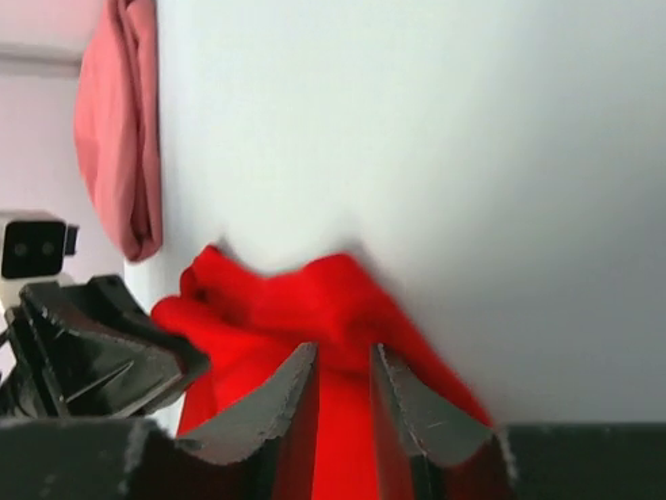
distance from camera to point (630, 256)? A rough figure will do. Reply in plain English.
Answer: Judging by eye, point (630, 256) is 3in from the camera.
Where along the depth axis is point (37, 235), counting from the camera? A rough figure will do. Reply in plain English.
Answer: The camera depth at point (37, 235) is 13in.
Give me the range from the camera to point (509, 231). A rough figure will do. Reply in plain English.
Answer: Seen from the camera, point (509, 231) lies at a depth of 4in.
Need depth of point (498, 109) from the camera. A rough figure will do. Reply in plain English.
Answer: Point (498, 109) is at a depth of 4in.
Point (133, 194) or point (630, 210): which one is nearer the camera? Reply in plain English.
Answer: Between point (133, 194) and point (630, 210), the one that comes first in depth is point (630, 210).
What distance is point (561, 38) from the camera at? A rough figure will do. Reply in plain English.
Answer: Judging by eye, point (561, 38) is 4in from the camera.
Measure how far point (498, 109) and point (509, 231) are from each other. A rough figure will do. Reply in plain English.
Answer: The Euclidean distance from point (498, 109) to point (509, 231) measures 1in.
what's the real distance point (630, 210) to point (133, 194)
A rough figure will do. Reply in plain English.
Answer: The 3D distance between point (630, 210) and point (133, 194) comes to 16in.
